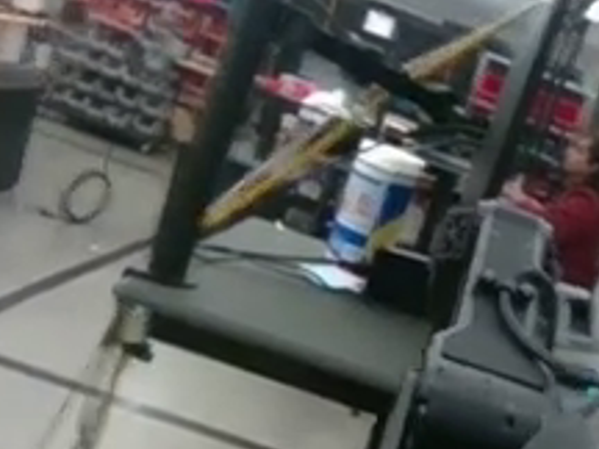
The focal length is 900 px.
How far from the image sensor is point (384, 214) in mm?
1589

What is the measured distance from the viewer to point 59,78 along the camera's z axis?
4.987m

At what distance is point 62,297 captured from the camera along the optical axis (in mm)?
3424

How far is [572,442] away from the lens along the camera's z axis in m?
0.091

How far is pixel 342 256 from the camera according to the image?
159.9 centimetres

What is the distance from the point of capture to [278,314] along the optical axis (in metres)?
1.265

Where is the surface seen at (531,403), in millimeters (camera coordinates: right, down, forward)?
(103, 80, 387)

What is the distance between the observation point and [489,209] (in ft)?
1.819

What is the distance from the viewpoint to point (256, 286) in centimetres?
134.6

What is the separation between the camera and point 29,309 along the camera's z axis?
3.272 metres
